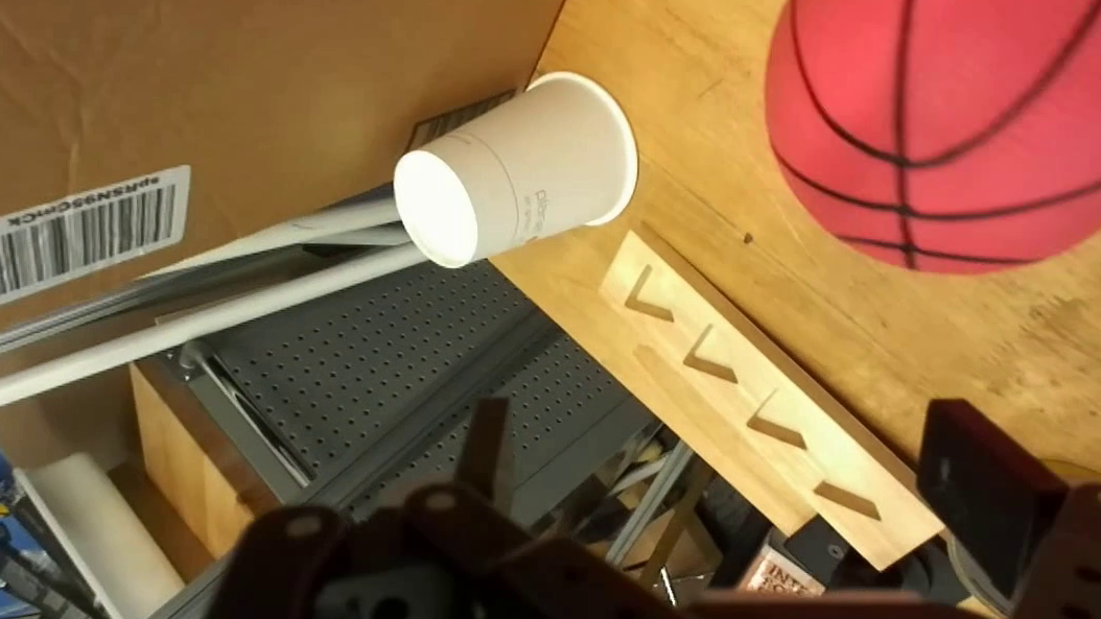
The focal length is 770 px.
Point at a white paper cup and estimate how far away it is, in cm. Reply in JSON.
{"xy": [526, 174], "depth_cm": 36.9}
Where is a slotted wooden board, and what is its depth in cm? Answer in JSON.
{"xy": [773, 422], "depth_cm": 41.1}
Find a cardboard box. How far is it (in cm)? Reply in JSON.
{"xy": [169, 91], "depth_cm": 25.9}
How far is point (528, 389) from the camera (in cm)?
119.2
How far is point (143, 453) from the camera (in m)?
1.201
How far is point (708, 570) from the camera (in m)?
1.721
